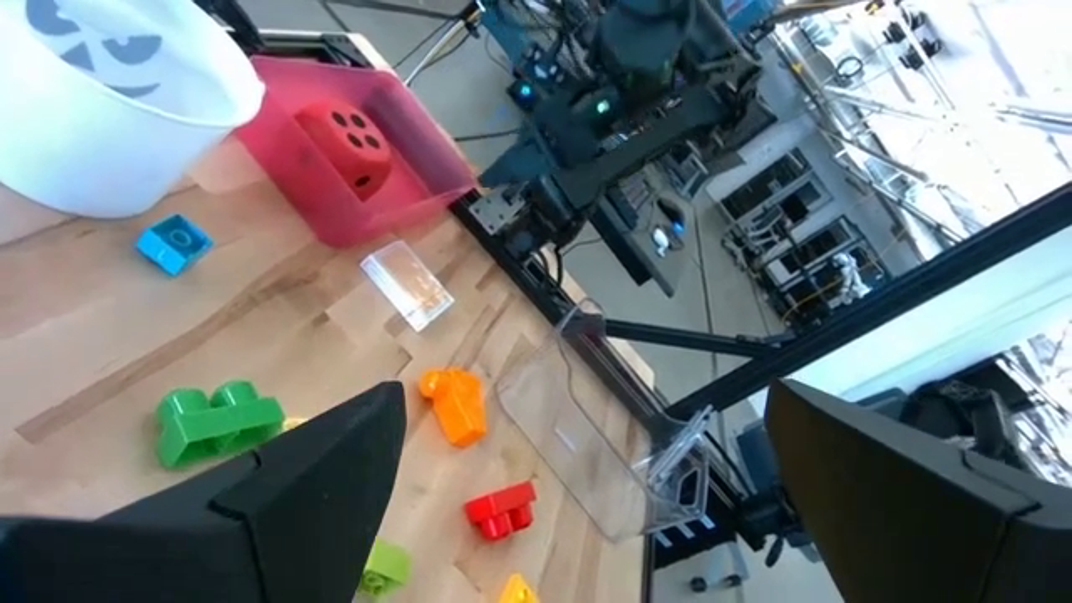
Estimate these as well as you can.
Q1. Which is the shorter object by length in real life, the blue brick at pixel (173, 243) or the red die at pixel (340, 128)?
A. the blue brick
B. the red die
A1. A

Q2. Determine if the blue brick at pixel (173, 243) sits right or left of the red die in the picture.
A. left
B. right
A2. A

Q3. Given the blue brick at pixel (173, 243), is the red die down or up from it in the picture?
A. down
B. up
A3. B

